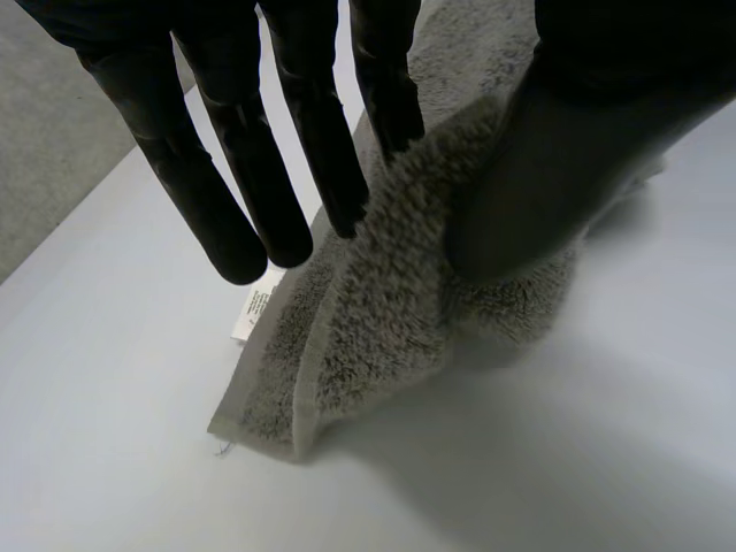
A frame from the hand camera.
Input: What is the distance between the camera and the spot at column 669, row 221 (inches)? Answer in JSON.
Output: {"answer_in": 10.5}
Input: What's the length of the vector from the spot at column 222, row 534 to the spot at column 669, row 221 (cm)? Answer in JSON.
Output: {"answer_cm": 31.4}
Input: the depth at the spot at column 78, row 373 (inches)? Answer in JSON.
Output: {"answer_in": 15.3}
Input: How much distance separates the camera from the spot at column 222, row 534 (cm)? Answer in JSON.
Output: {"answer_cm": 24.8}
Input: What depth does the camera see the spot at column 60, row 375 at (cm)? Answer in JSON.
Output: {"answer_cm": 39.9}
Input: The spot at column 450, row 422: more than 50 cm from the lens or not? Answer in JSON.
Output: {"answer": false}
